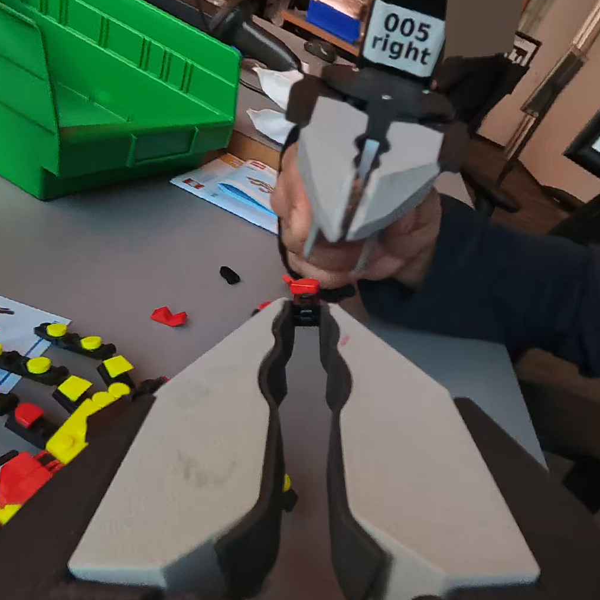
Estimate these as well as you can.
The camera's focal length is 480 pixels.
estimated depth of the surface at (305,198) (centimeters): 22.8
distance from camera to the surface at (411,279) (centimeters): 34.7
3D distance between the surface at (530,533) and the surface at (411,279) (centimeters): 29.0
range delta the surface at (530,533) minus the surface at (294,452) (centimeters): -15.8
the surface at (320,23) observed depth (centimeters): 252.8
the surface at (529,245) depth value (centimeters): 37.2
